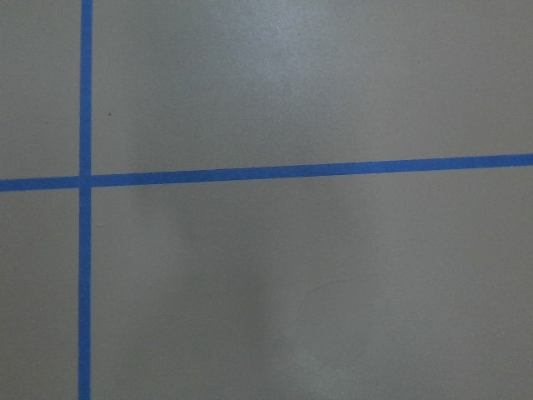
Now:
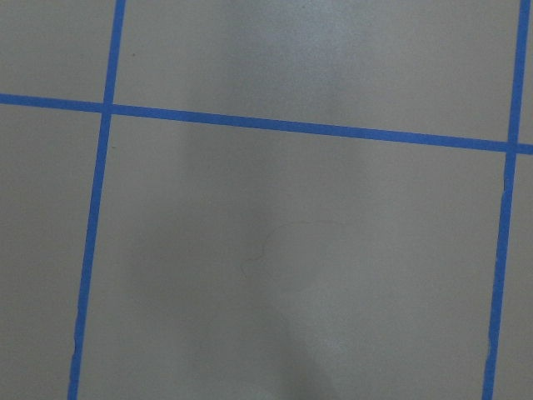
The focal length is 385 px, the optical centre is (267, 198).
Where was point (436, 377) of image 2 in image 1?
out of view
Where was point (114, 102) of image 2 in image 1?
[92, 172]
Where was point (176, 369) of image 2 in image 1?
out of view
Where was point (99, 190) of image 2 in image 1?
[87, 281]
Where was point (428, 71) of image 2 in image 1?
[451, 86]
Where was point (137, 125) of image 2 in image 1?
[124, 196]
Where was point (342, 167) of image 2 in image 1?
[374, 210]
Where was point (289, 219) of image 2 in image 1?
[322, 281]
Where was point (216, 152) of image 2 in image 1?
[224, 214]
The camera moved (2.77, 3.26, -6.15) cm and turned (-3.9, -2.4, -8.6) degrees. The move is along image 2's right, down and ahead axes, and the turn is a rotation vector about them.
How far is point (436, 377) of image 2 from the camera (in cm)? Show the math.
Match in image 1: out of view, so can't triangulate
Depth ≈ 37.0 cm
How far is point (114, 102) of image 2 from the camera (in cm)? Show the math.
Match in image 1: (92, 172)
Lens distortion: small
Corrected for the turn = (92, 172) rotated by (3.9, 2.4, 8.6) degrees = (117, 122)
Parallax in y = 122 - 102 = 20 px
Pixels from centre = 122 - 198 = -76 px
Depth = (focal length * move down - pixels from centre * move ahead) / parallax = (385 * 3.26 - (-76) * (-6.15)) / 20 = (1255.1 - 467.4) / 20 = 787.7 / 20 = 39.4 cm
